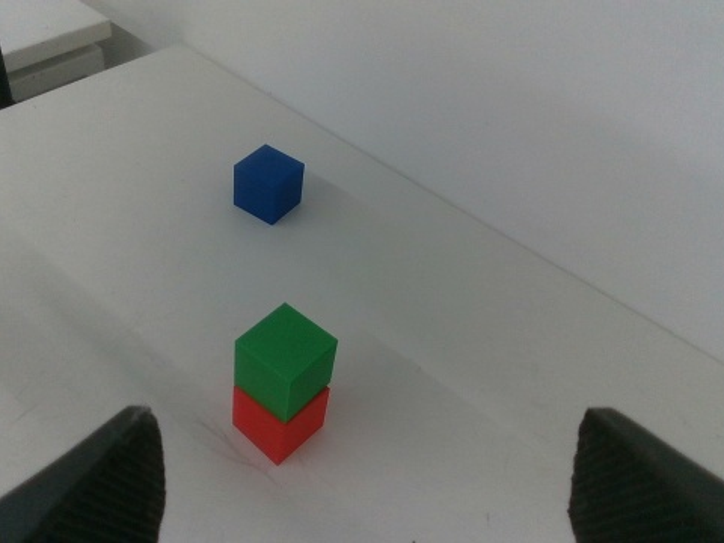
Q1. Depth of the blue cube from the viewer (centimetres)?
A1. Around 66.8 cm

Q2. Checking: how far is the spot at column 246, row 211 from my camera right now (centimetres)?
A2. Around 70.9 cm

